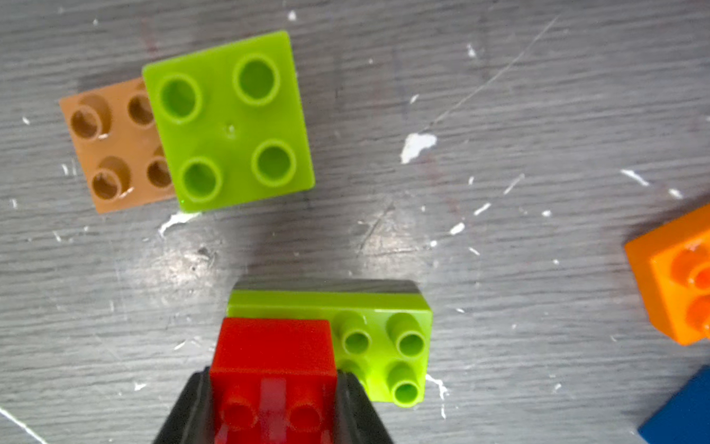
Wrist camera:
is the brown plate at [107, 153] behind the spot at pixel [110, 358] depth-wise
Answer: no
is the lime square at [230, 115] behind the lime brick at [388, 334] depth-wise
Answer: no
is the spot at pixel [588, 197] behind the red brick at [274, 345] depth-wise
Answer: yes
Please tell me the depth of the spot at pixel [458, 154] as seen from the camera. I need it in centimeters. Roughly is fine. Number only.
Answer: 11
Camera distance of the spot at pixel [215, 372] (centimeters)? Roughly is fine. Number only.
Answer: 9
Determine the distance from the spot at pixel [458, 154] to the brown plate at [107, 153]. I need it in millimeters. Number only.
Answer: 99
